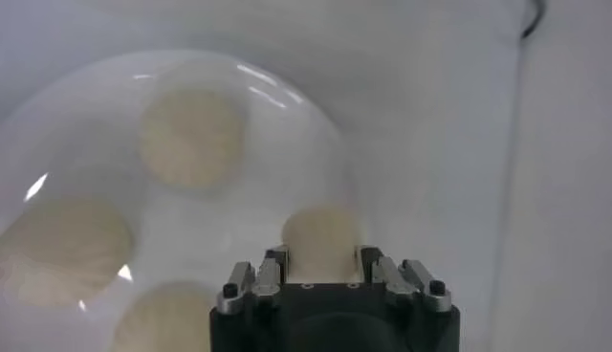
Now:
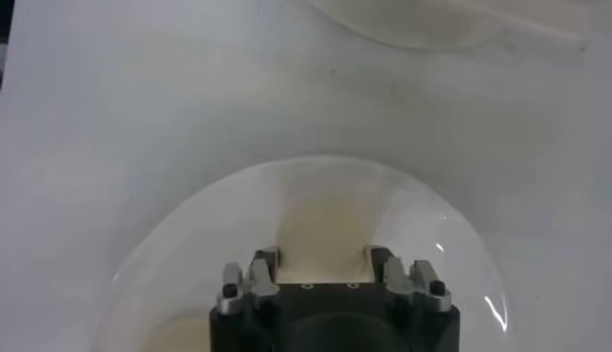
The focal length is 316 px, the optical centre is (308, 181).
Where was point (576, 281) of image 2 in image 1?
[425, 173]
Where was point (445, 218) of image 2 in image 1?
[303, 111]
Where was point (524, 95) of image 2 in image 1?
[371, 16]
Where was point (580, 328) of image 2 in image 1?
[431, 212]
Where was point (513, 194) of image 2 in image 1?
[367, 98]
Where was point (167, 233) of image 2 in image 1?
[41, 120]
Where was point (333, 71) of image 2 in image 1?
out of view
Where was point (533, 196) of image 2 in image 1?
[384, 101]
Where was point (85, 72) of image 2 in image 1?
out of view
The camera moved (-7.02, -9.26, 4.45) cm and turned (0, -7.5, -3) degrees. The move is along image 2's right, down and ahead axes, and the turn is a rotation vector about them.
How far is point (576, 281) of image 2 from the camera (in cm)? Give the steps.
In image 1: (425, 173)
Lens distortion: small
Without the rotation = (425, 173) rotated by (0, 7.5, 3) degrees = (475, 180)
Parallax in x = 475 - 576 = -101 px
Pixels from centre = 475 - 308 = 167 px
Depth = (focal length × move right - pixels from centre × move ahead) / parallax = (316 × (-7.02) - 167 × 4.45) / (-101) = (-2218.32 - 743.15) / (-101) = -2961.47 / (-101) = 29.3 cm
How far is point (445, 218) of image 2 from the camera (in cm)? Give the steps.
In image 1: (303, 111)
Lens distortion: small
Without the rotation = (303, 111) rotated by (0, 7.5, 3) degrees = (348, 111)
Parallax in y = 111 - 218 = -107 px
Pixels from centre = 111 - 181 = -70 px
Depth = (focal length × move down - pixels from centre × move ahead) / parallax = (316 × (-9.26) - (-70) × 4.45) / (-107) = (-2926.16 - (-311.5)) / (-107) = -2614.66 / (-107) = 24.4 cm
